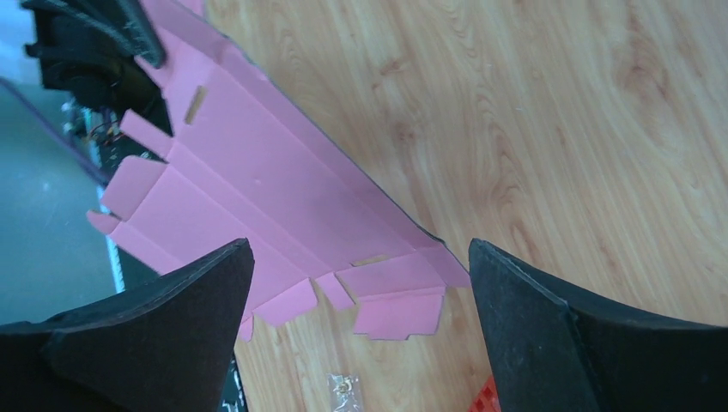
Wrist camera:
Estimate the real-world distance between the point at 667,89 and the point at 458,71. [inches] Tell me briefly. Answer: Approximately 9.2 inches.
From where this photo was taken, how far away is the point at 252,380 in inches? Answer in a sentence. Answer: It's about 17.0 inches away.
what depth is the point at 467,200 at
[inches] Tell me briefly. Answer: 16.8 inches from the camera.
Find the depth of the point at 690,171. [inches] Answer in a sentence. Answer: The point at 690,171 sits about 15.8 inches away.
